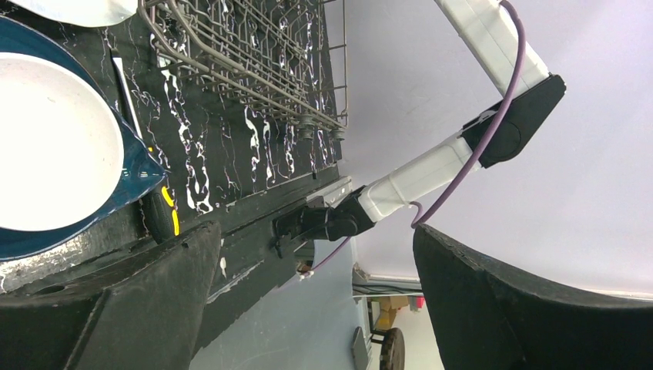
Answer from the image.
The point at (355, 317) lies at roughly 36 in from the camera.
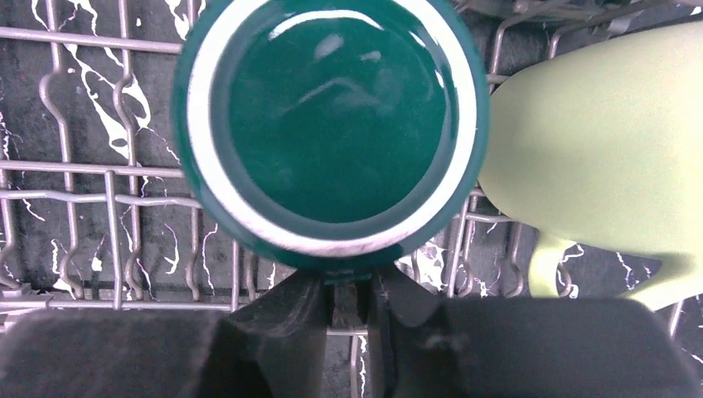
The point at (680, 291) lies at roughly 4 in from the camera.
